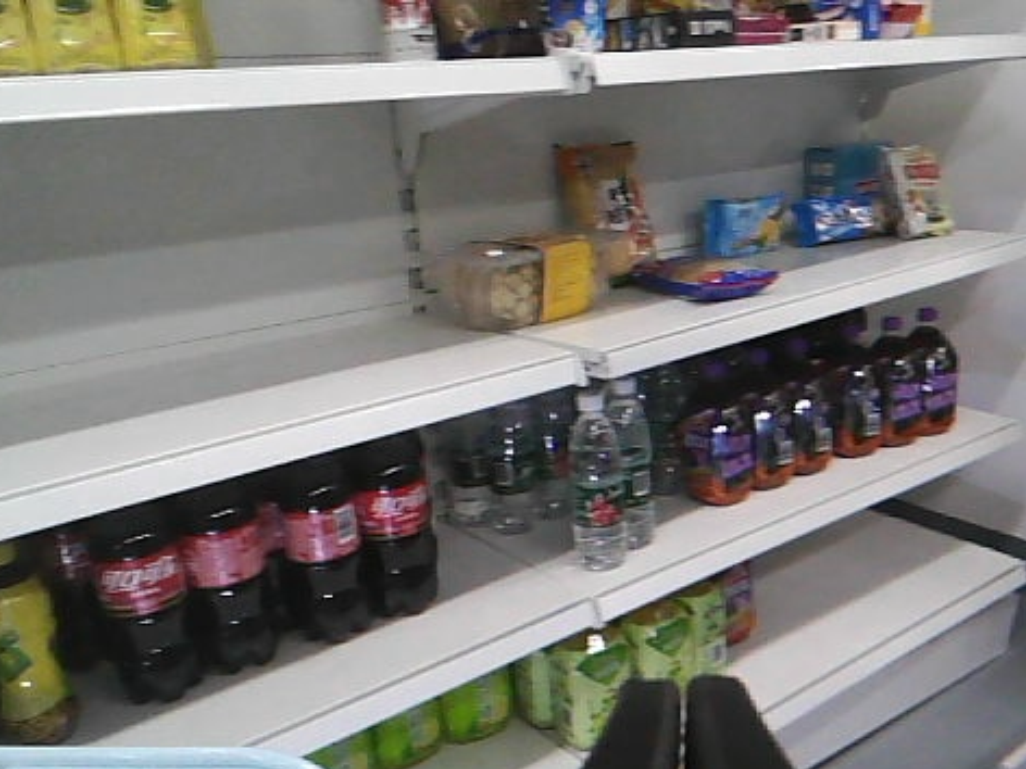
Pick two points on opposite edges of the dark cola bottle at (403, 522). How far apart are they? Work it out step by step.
Real size ≈ 7.6 cm
Opposite edges: (362, 528), (431, 519)
Size in pixels = √((431 - 362)² + (528 - 519)²) = 70 px
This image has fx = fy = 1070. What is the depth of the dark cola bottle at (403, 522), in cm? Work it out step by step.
Distance from the camera = focal length · real size / size in pixels = 1070 · 7.6 / 70 = 116.2 cm
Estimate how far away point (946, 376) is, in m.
1.692
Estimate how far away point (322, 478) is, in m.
1.134
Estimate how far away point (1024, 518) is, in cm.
205.8
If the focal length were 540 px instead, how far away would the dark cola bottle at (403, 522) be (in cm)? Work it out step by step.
Distance from the camera = focal length · real size / size in pixels = 540 · 7.6 / 70 = 58.6 cm
